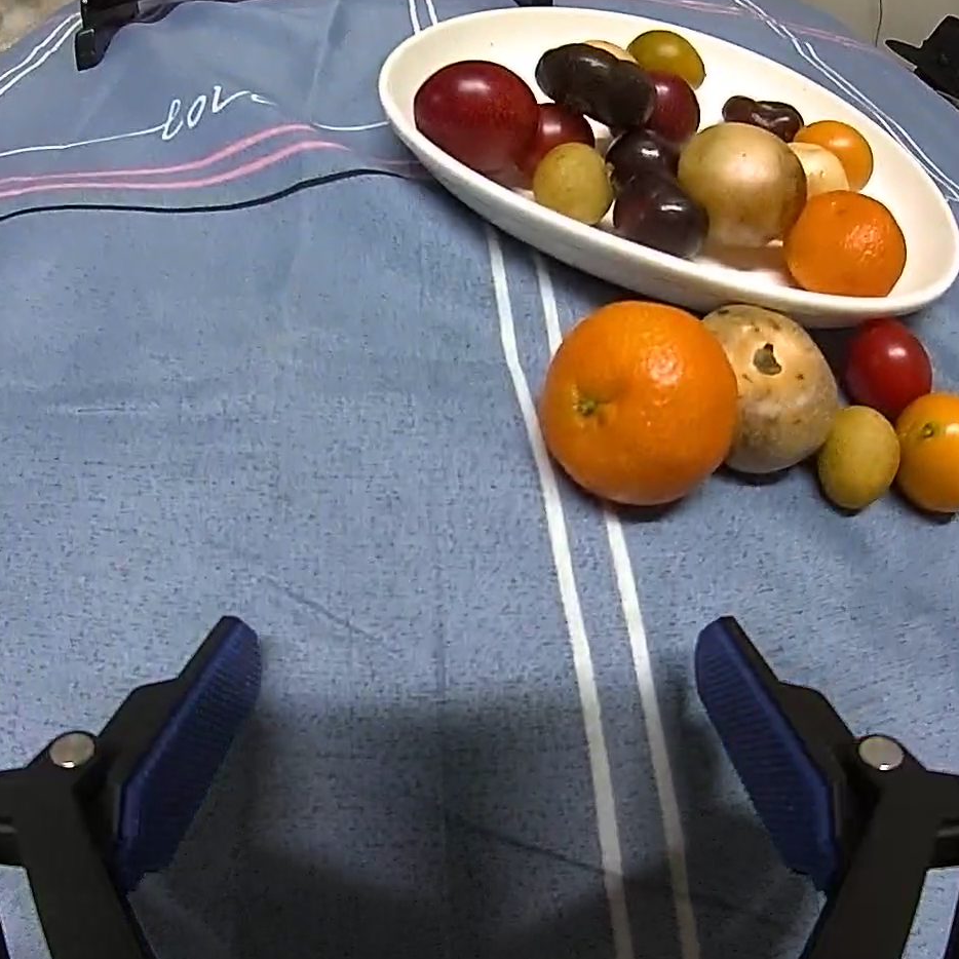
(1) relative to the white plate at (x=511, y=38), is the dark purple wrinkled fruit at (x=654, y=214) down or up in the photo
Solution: down
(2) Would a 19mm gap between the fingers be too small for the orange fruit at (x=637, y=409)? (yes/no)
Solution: yes
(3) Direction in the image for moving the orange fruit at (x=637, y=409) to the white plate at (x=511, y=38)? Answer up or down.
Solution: up
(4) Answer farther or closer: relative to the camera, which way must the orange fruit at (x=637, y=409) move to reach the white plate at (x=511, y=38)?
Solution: farther
